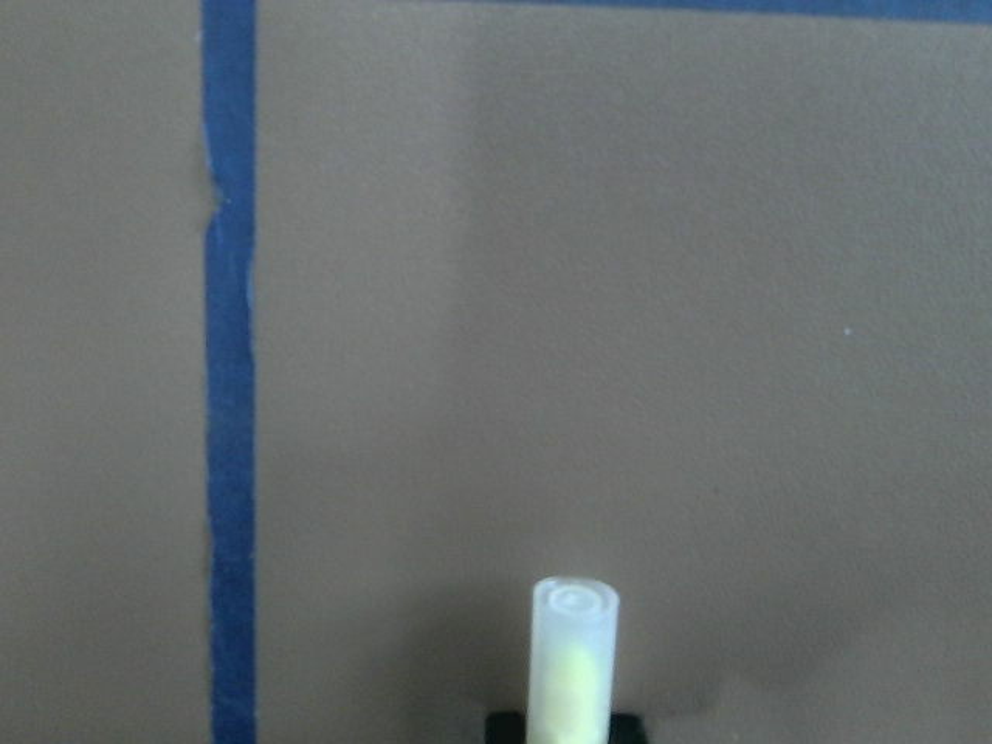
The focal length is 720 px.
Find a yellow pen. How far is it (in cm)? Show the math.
Position in the image: (571, 661)
Opposite edges: (528, 659), (613, 663)
Apparent size = sqrt((613 - 528)^2 + (663 - 659)^2) = 85 px
Actual size ≈ 1.6 cm
Depth = focal length * actual size / apparent size = 720 * 1.6 / 85 = 13.6 cm
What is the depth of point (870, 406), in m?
0.135
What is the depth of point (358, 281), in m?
0.137
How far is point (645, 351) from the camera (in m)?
0.136
